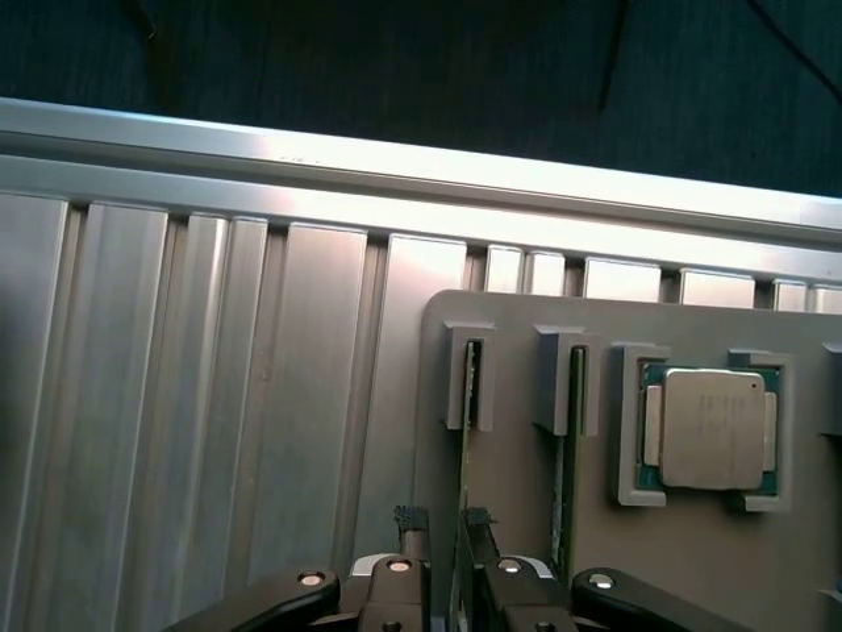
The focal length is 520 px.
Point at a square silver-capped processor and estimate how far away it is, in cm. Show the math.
Location: (715, 408)
Edges: (711, 489), (715, 371)
Span in pixels = √((715 - 711)² + (489 - 371)²) = 118 px
Actual span ≈ 4.3 cm
Depth = focal length × actual span / span in pixels = 520 × 4.3 / 118 = 18.9 cm
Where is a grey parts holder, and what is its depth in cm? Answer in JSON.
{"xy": [686, 545], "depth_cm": 19.7}
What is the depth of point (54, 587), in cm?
19.6
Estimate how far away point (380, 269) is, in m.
0.209
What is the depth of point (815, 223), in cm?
21.4
